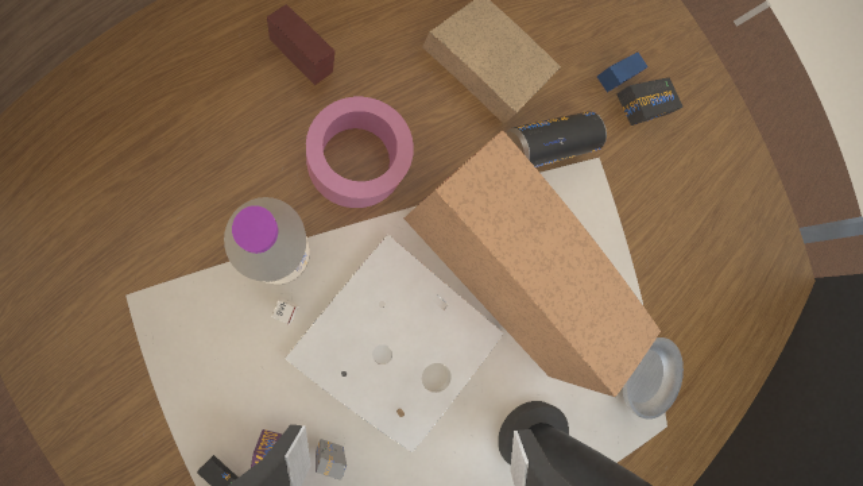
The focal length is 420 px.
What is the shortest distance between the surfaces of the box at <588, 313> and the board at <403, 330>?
0.7 centimeters
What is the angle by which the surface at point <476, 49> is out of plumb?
90 deg
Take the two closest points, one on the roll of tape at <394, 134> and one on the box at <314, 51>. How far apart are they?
4.9 centimeters
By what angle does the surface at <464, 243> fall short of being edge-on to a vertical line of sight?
0 deg
